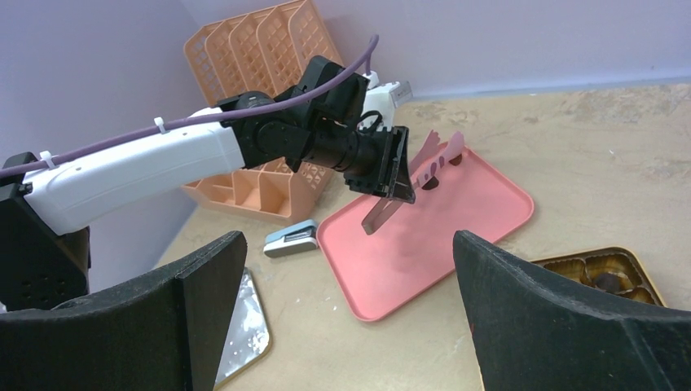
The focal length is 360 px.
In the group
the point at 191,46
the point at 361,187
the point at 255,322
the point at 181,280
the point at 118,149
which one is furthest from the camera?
the point at 191,46

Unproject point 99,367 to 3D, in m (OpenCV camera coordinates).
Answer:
(-0.046, 0.030, 0.064)

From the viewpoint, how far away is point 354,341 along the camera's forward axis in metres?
0.49

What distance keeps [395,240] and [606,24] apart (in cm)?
46.3

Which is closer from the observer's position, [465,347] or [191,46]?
[465,347]

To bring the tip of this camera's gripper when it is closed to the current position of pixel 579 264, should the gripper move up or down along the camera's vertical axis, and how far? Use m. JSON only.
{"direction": "down", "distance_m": 0.054}

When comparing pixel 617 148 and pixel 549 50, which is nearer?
pixel 617 148

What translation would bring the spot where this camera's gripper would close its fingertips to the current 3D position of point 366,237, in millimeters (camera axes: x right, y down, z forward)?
(25, 44, 446)

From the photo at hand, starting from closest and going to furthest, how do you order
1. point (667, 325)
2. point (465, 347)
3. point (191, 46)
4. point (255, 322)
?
point (667, 325)
point (465, 347)
point (255, 322)
point (191, 46)

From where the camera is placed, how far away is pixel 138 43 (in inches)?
30.10

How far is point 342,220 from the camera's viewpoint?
2.094 feet

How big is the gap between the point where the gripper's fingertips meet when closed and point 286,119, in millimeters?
251

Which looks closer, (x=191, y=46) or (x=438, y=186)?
(x=438, y=186)

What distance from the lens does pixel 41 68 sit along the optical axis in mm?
632

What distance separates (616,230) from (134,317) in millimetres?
526

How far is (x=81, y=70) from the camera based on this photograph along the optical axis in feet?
2.24

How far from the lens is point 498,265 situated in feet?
0.34

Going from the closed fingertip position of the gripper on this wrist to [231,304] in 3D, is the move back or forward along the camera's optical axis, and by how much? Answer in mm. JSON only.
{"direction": "back", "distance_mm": 18}

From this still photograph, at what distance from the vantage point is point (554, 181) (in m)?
0.52

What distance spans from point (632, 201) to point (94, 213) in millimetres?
612

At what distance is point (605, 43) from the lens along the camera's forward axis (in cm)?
55.6

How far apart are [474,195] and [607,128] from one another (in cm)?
22.1

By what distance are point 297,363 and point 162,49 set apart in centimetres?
75.0

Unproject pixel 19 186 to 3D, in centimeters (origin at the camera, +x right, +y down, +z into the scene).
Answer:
(-27.5, -1.3, 29.0)

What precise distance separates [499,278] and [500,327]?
14 mm

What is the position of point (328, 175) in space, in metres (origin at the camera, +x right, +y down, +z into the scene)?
(-0.048, -0.053, 0.719)

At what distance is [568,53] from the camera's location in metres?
0.59
